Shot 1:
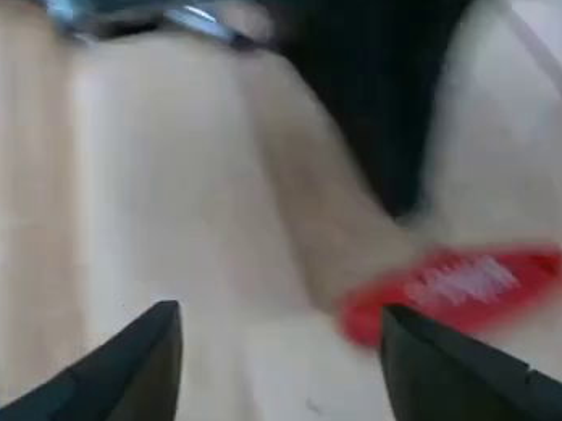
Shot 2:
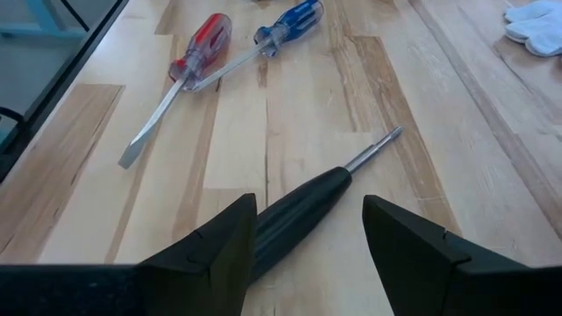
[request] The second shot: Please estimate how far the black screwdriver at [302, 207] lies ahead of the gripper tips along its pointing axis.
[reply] 0.056 m
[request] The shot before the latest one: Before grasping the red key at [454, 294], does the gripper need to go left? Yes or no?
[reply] no
